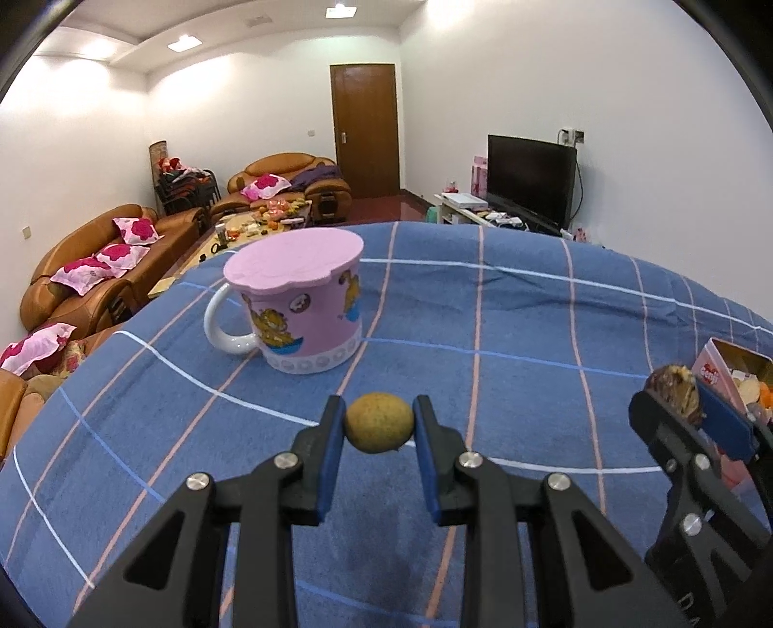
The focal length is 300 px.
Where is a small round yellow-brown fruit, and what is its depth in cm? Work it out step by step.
Pixel: (379, 421)
Endpoints: (379, 392), (379, 452)
Size in pixels = 452 - 392 = 60 px
Actual size: about 2.2 cm
Depth = focal length * actual size / size in pixels = 300 * 2.2 / 60 = 11.0 cm
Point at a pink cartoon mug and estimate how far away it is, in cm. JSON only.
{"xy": [296, 282], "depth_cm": 16.0}
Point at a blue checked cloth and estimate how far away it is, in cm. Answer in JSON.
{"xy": [532, 354], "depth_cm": 20.9}
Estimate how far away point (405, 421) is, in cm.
10.2
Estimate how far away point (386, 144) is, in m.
3.579
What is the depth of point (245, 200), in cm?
270.5
